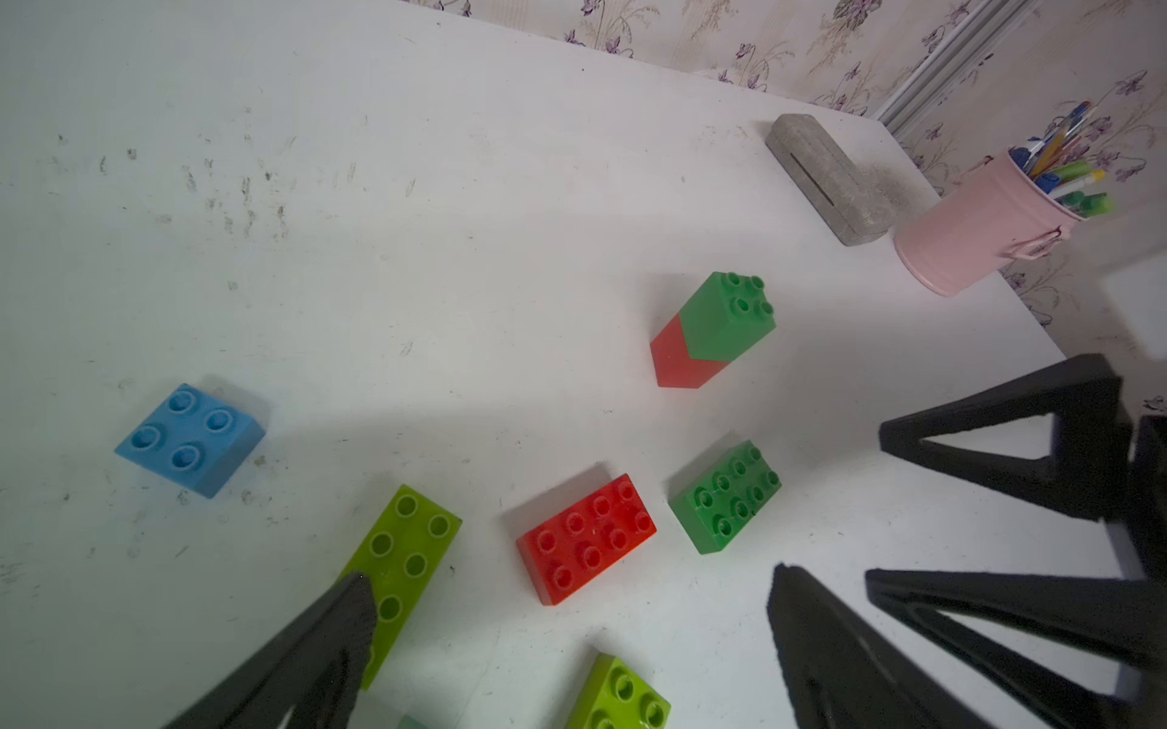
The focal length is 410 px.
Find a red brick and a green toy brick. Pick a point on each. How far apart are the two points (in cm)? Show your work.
Red brick: at (597, 530), depth ≈ 20.1 cm
Green toy brick: at (727, 314), depth ≈ 21.6 cm
Offset across the image ≈ 12.2 cm
Depth offset = 21.6 − 20.1 = 1.5 cm
Total distance = √(offset across the image² + depth offset²) = √(12.2² + 1.5²) = 12.3 cm
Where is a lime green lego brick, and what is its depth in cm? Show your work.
Pixel: (399, 555)
Edges: (347, 565), (415, 604)
Apparent size = √((415 − 347)² + (604 − 565)²) = 78 px
Actual size ≈ 3.1 cm
Distance from the camera = focal length × actual size ÷ apparent size = 410 × 3.1 ÷ 78 = 16.3 cm
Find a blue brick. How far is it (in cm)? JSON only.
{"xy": [196, 436], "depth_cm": 16.5}
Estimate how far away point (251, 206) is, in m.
0.238
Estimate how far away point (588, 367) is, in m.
0.263
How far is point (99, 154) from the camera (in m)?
0.222
